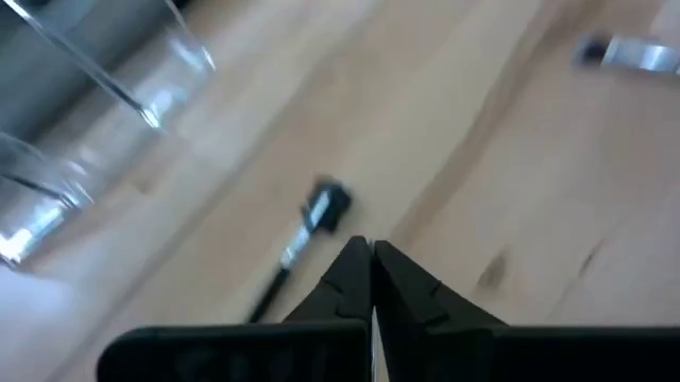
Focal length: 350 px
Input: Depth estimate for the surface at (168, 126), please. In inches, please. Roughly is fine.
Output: About 9 in.
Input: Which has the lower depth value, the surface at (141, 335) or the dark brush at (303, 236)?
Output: That's the surface at (141, 335).
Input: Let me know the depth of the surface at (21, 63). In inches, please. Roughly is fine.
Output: Roughly 8 in.
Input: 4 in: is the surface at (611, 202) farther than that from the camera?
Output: Yes.
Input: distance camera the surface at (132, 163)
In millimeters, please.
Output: The camera is 215 mm from the surface at (132, 163).
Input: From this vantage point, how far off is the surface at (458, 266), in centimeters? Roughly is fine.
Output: The surface at (458, 266) sits about 16 cm away.
